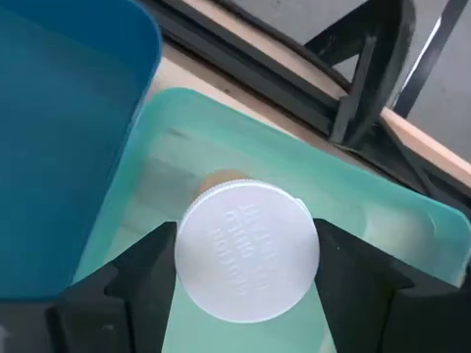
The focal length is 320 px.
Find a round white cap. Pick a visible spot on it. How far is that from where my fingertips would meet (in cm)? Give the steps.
Where the fingertips would meet: pixel (234, 231), depth ≈ 10.9 cm
Round white cap: pixel (190, 257), depth ≈ 9.6 cm
Ahead = object depth - fingertip depth = 9.6 - 10.9 = -1.3 cm
Right of the fingertips ≈ -1.4 cm
Down from the fingertips ≈ 0.6 cm
Straight-line distance = sqrt(ahead^2 + right^2 + down^2) = sqrt((-1.3)^2 + (-1.4)^2 + 0.6^2) = 2.0 cm
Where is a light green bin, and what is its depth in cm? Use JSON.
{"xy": [355, 205], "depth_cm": 22.8}
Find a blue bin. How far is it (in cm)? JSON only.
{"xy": [1, 127], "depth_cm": 18.2}
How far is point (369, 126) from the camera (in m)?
0.192
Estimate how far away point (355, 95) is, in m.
0.198
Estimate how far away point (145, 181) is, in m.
0.200
